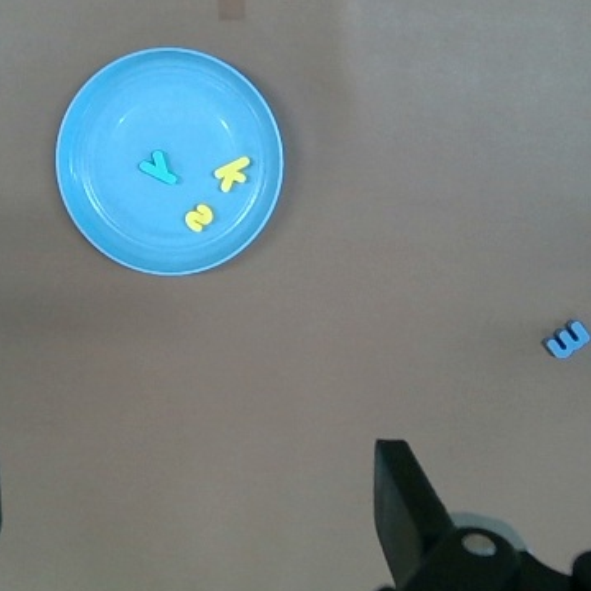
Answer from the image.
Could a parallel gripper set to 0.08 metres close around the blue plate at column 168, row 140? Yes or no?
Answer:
no
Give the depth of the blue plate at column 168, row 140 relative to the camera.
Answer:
56.7 centimetres
